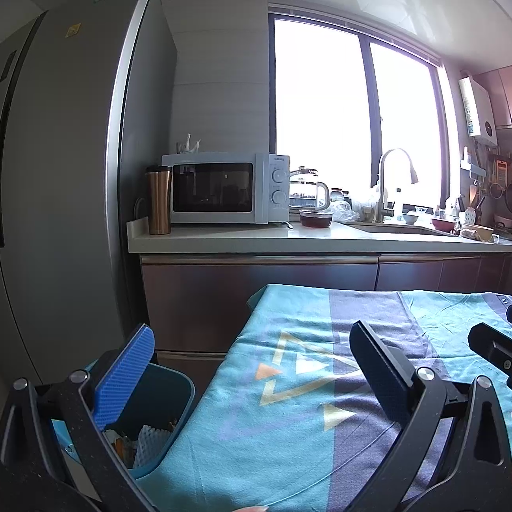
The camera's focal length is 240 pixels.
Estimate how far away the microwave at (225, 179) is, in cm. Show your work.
Real size ≈ 23.6 cm
Endpoints: (225, 152), (225, 223)
Size in pixels = 223 − 152 = 71 px
Distance = focal length × real size / size in pixels = 240 × 23.6 / 71 = 79.8 cm
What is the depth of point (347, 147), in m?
1.257
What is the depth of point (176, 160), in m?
0.749
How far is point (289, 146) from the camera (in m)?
1.240
